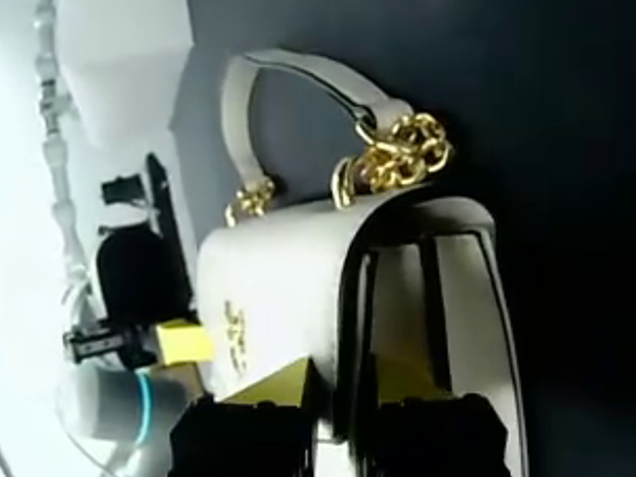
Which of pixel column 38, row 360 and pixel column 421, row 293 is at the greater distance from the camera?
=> pixel column 38, row 360
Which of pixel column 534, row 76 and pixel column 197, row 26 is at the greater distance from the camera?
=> pixel column 197, row 26
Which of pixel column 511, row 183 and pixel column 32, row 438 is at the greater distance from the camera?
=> pixel column 32, row 438
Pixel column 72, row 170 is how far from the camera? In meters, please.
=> 2.354 metres
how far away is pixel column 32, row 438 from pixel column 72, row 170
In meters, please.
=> 1.768 metres
